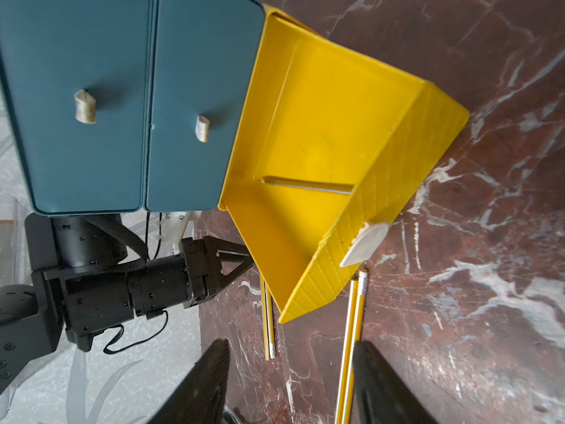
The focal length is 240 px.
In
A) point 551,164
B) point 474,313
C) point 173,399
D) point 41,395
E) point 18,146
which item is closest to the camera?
point 173,399

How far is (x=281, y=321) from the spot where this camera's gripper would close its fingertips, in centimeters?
10.3

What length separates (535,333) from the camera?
12.2 cm

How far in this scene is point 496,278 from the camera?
0.135m

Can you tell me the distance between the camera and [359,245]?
0.512 feet

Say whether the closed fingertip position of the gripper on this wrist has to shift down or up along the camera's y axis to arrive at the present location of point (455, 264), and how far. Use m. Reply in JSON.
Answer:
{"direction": "up", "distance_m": 0.019}

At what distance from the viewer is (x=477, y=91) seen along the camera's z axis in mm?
140

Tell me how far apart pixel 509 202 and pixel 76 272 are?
0.341 meters

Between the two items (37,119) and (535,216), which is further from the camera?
(37,119)

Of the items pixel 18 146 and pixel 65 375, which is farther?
pixel 65 375

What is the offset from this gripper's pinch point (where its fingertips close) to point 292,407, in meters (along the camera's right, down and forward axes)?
(0.009, 0.181, 0.207)

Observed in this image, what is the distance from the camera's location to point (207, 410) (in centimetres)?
7.3

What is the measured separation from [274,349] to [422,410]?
0.996ft

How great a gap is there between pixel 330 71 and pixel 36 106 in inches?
8.78

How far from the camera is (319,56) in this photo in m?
0.237

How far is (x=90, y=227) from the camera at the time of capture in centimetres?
23.3

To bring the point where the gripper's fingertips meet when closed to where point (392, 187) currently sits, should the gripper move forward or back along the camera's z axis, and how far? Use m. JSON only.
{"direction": "forward", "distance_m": 0.053}

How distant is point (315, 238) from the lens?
0.251 metres

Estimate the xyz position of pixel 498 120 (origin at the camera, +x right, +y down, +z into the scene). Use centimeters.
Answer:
(12.4, -4.9, 13.2)

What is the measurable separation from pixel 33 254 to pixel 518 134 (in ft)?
1.221

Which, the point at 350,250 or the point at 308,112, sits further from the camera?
the point at 308,112

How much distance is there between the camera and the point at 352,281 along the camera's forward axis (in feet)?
0.699

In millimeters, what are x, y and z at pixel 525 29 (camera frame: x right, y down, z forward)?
(129, -90, 123)

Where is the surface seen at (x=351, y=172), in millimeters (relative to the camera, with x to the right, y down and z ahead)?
(62, -33, 212)

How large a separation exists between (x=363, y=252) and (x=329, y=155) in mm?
102

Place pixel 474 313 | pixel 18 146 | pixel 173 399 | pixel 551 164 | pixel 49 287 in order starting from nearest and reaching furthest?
pixel 173 399
pixel 551 164
pixel 474 313
pixel 18 146
pixel 49 287
